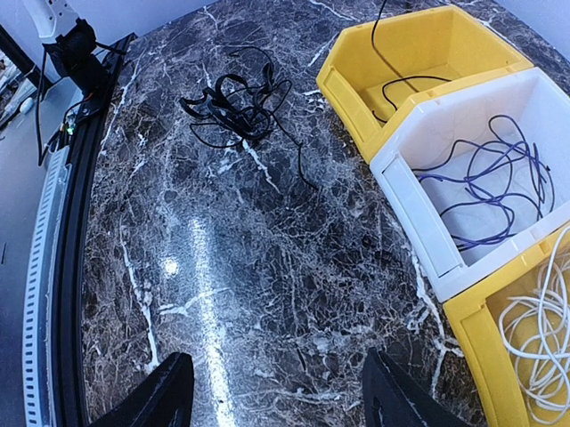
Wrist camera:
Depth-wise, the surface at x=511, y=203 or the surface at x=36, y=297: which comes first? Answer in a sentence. The surface at x=511, y=203 is in front.
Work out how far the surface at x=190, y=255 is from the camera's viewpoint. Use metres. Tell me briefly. Close to 0.272 m.
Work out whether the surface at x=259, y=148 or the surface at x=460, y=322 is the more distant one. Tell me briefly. Probably the surface at x=259, y=148.
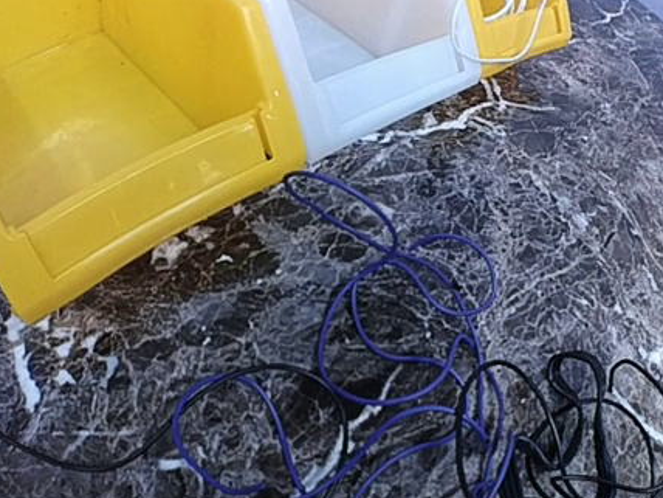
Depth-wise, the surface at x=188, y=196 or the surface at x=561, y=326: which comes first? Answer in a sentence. The surface at x=188, y=196 is in front.
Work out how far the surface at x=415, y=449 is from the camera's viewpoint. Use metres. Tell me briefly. Close to 0.165 m.
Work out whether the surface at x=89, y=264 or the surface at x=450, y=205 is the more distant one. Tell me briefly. Probably the surface at x=450, y=205.
